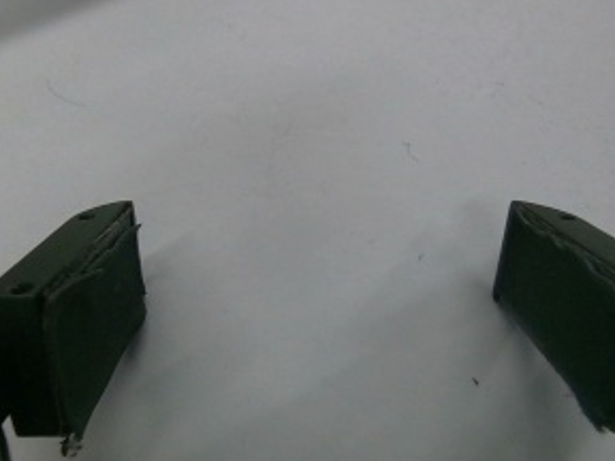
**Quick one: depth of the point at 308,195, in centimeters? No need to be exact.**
Roughly 12 centimeters.

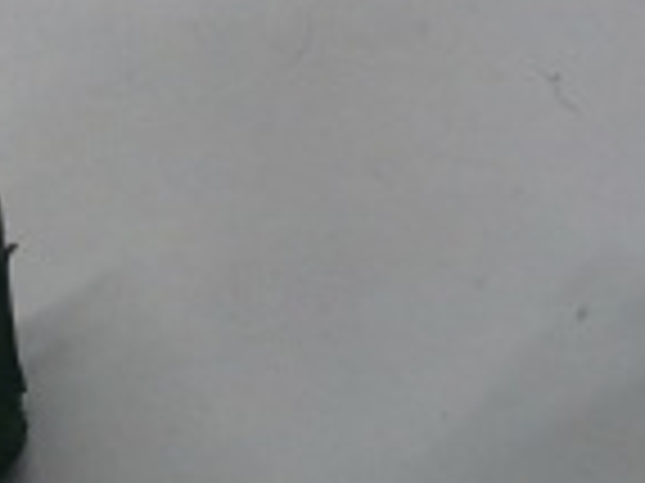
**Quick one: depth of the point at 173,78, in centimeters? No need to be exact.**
Roughly 12 centimeters.

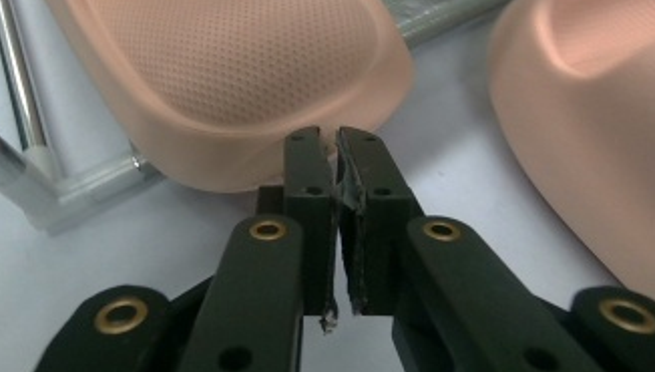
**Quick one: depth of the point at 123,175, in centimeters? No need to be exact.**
Roughly 14 centimeters.

